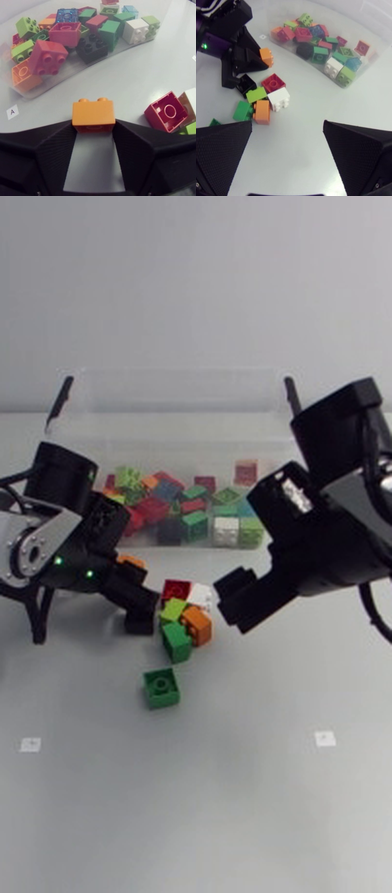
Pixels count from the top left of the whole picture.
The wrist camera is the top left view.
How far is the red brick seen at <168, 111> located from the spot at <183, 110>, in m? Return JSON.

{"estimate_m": 0.016}

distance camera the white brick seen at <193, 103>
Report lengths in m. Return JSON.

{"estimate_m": 0.091}

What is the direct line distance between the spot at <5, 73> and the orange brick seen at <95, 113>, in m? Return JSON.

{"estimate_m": 0.084}

